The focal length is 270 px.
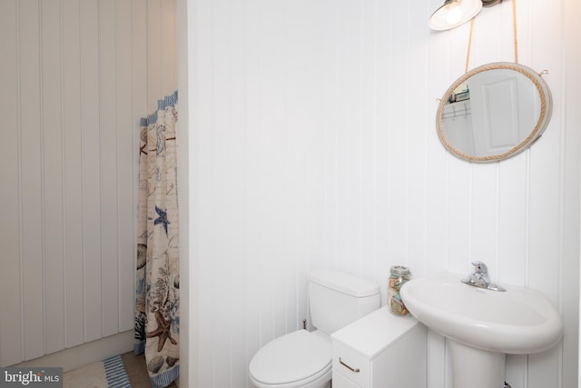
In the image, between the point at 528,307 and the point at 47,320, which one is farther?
the point at 47,320

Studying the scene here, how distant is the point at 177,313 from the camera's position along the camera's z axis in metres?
1.72

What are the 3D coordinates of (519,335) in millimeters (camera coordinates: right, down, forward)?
(670, 414, 793)

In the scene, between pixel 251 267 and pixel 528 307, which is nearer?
pixel 528 307

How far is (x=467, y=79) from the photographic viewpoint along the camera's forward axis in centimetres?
125

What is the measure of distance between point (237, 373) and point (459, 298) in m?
1.27

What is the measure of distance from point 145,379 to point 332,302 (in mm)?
1497

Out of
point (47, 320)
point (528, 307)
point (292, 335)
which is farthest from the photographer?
point (47, 320)

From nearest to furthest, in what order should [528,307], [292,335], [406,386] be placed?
[528,307] < [406,386] < [292,335]

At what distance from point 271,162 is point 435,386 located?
149 centimetres

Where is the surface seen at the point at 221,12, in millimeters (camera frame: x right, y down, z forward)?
(-378, -1002, 1497)

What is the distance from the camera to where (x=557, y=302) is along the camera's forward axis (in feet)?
3.43

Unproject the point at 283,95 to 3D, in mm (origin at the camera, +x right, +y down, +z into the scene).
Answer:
(-45, -644, 1782)

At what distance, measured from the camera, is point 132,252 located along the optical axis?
2.28m

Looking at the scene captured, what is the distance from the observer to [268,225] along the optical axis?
1.72 m

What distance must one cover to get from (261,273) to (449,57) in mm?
1544

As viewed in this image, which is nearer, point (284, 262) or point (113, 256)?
point (284, 262)

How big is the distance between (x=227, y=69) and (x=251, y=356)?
5.54 ft

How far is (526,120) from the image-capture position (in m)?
1.11

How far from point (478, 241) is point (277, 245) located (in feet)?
3.57

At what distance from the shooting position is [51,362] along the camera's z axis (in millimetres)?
1947

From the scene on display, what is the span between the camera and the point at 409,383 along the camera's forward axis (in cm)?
124

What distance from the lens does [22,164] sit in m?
1.82
